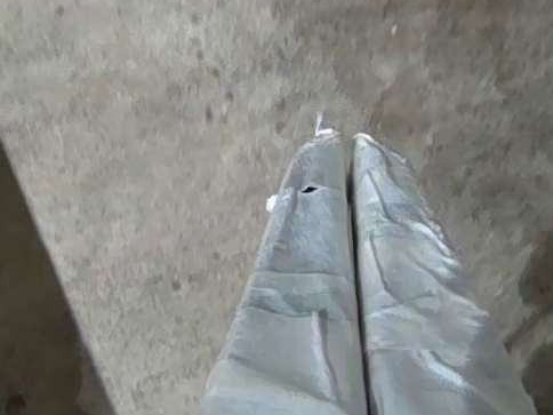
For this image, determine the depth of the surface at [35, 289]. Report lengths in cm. The camera is 56.4 centimeters from the surface at [35, 289].
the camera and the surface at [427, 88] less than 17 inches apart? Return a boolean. False
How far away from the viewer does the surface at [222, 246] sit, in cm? The surface at [222, 246] sits about 55.8 centimeters away.
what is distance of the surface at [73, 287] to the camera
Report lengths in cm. The depth is 56.3 centimeters.
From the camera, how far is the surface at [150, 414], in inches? It's about 22.4 inches away.
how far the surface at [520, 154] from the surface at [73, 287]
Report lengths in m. roughly 0.348 meters
